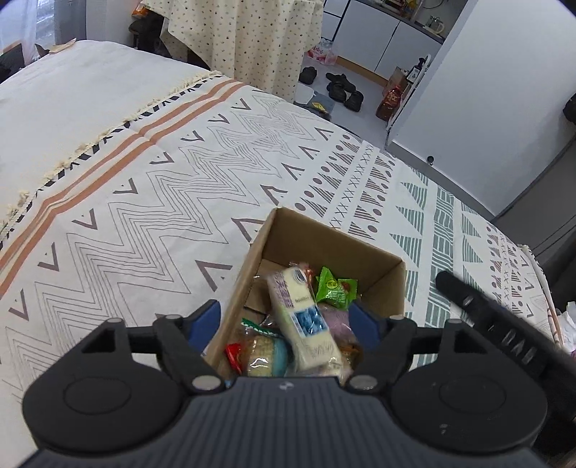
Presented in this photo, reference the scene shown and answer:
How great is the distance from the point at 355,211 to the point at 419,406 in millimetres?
421

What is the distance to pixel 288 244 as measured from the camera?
0.299 metres

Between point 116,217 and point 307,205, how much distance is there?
0.935ft

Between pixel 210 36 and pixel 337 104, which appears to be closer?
pixel 210 36

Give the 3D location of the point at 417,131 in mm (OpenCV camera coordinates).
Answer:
(763, -631, 1329)

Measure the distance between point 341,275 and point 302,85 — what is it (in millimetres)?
1721

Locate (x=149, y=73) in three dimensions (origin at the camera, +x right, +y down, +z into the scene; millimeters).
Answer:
(-352, -430, 531)

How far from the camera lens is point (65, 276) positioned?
0.247 m

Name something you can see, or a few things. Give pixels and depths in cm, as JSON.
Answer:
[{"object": "bedspread", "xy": [144, 216], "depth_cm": 32.7}, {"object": "green packet", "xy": [337, 288], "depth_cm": 30.3}, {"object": "purple packet", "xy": [337, 319], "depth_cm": 27.6}, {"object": "open cardboard box", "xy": [335, 248], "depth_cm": 28.3}]

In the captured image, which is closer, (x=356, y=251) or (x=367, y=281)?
(x=356, y=251)

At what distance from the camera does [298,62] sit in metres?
0.737

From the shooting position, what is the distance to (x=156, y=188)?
359mm

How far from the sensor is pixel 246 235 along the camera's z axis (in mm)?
351

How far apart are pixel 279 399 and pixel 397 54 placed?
270.6 cm

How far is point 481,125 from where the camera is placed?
1082mm

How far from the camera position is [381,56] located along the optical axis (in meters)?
1.957

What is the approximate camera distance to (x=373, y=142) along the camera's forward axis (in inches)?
58.10

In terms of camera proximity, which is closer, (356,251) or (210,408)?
(210,408)
